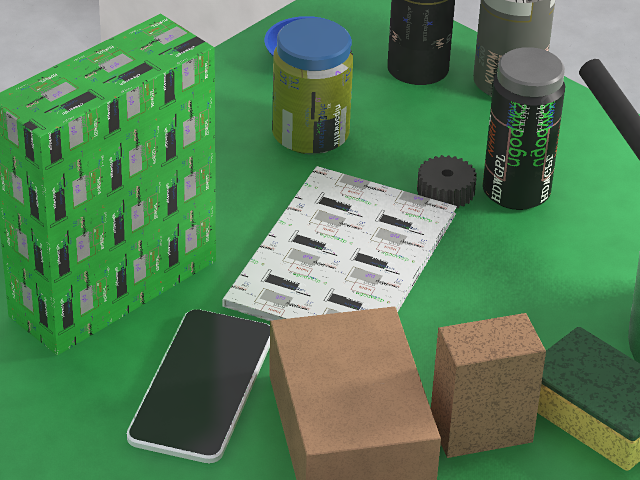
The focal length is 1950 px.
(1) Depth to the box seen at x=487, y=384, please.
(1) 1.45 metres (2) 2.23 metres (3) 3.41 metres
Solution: 1
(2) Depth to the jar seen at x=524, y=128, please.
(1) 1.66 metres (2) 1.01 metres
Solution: 1
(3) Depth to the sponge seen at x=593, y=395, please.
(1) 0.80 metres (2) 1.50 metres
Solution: 2
